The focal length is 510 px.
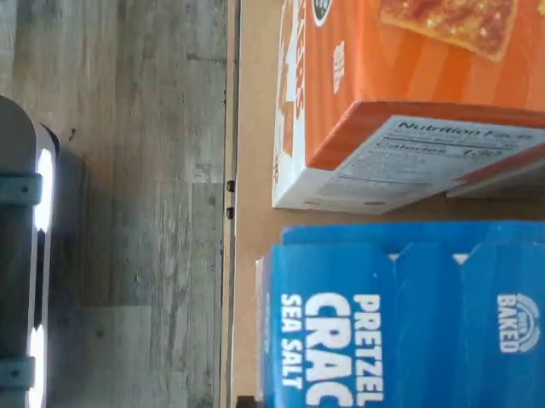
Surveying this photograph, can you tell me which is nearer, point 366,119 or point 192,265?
point 366,119

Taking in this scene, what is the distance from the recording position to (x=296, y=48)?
234 millimetres

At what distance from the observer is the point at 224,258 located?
988 mm

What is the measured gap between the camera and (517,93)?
13.0 centimetres

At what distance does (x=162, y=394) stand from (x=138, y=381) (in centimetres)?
5.3

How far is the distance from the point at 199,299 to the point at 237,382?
2.359 ft

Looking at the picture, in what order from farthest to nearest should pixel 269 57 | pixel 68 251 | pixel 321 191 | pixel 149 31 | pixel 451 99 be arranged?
pixel 149 31 > pixel 68 251 > pixel 269 57 > pixel 321 191 > pixel 451 99

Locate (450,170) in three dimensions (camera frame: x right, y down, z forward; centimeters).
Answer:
(6.4, -1.6, 19.3)

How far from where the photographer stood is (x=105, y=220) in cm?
102.0

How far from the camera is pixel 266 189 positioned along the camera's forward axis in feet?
1.098

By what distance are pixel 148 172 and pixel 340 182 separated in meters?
0.867

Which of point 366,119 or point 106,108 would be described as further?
point 106,108

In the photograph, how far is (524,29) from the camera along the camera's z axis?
0.432ft

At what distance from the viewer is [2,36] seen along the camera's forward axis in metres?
1.039

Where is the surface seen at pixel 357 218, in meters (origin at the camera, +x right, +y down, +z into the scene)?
(0.050, 0.003, 0.332)

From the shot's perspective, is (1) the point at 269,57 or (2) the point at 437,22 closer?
(2) the point at 437,22

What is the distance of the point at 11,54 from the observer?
40.82 inches

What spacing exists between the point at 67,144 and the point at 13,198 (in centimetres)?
39.2

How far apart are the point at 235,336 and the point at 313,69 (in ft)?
0.625

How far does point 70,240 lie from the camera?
100.8cm

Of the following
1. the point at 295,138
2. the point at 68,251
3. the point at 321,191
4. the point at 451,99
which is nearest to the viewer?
the point at 451,99

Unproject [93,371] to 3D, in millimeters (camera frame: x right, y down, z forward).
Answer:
(-354, 300, 983)

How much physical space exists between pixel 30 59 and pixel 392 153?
41.80 inches
